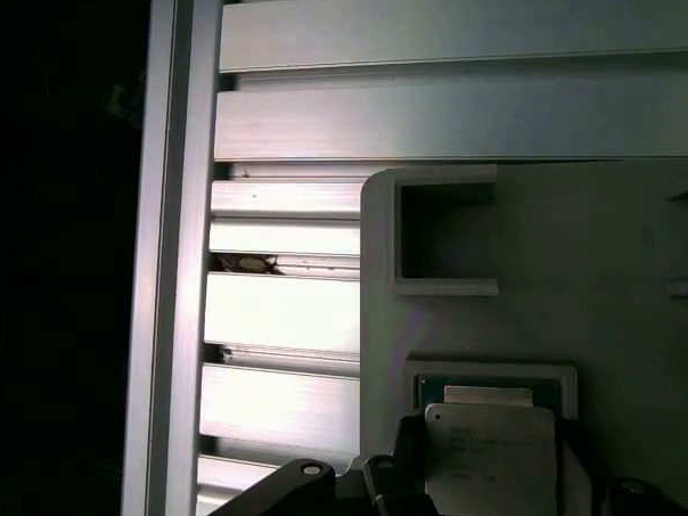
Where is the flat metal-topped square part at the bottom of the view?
It is at a raised-edged recess in the grey fixture, next to the black gripper fingers.
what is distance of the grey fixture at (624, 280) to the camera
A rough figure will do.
about 6 inches
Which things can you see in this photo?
A grey fixture, a flat metal-topped square part, black gripper fingers and a slatted metal surface.
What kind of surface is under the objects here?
A slatted silver metal surface
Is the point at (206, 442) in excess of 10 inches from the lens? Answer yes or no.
no
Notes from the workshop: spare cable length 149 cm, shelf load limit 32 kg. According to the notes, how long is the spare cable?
The spare cable is 149 cm long.
